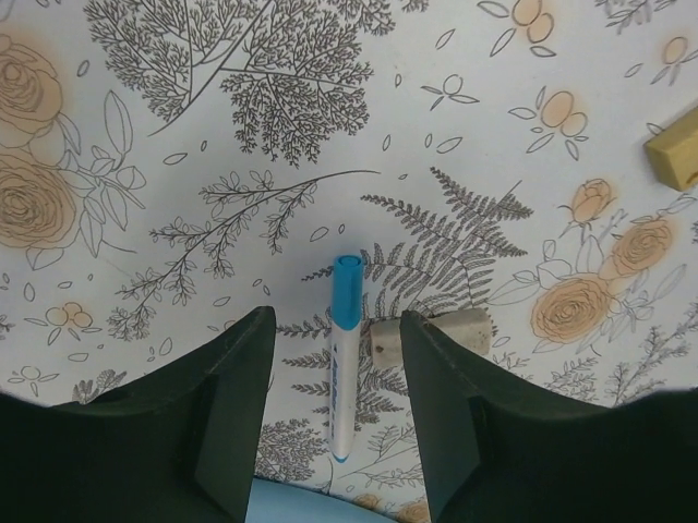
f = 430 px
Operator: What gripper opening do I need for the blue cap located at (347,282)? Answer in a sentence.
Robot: The blue cap located at (347,282) is roughly 1.2 cm across.
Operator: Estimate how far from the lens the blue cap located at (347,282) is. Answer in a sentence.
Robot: The blue cap located at (347,282) lies at roughly 17.3 cm from the camera.
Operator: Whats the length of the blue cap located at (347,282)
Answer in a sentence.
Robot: The true length of the blue cap located at (347,282), not its pixel size, is 3.2 cm.
